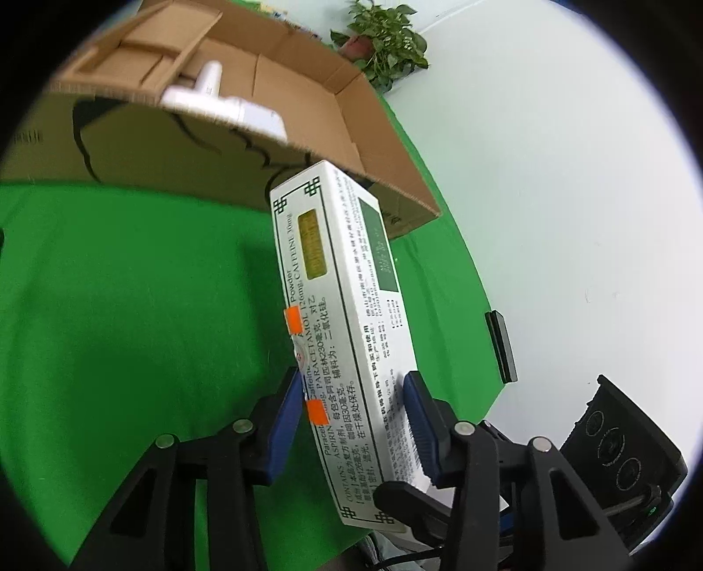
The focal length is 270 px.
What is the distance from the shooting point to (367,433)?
0.10 m

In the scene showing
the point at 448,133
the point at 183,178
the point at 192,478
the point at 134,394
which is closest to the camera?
the point at 192,478

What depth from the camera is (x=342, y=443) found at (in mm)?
109

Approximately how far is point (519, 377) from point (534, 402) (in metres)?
0.08

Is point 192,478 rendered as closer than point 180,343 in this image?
Yes

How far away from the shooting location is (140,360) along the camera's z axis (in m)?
0.10

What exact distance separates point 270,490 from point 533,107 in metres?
0.93

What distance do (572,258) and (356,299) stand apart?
631 mm

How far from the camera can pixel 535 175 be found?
514 mm

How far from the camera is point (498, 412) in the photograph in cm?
58.0

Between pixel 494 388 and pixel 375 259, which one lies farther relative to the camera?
pixel 494 388

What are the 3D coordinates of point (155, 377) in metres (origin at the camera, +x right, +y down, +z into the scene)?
(-0.098, 0.038, 0.104)

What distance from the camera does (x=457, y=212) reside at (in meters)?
0.67

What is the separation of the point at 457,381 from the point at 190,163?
379mm

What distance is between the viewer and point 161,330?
0.375ft

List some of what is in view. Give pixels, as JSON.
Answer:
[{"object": "cardboard carton", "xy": [132, 145]}]

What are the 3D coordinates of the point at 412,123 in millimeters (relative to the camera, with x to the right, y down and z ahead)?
(202, -605, 752)

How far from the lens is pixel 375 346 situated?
112mm
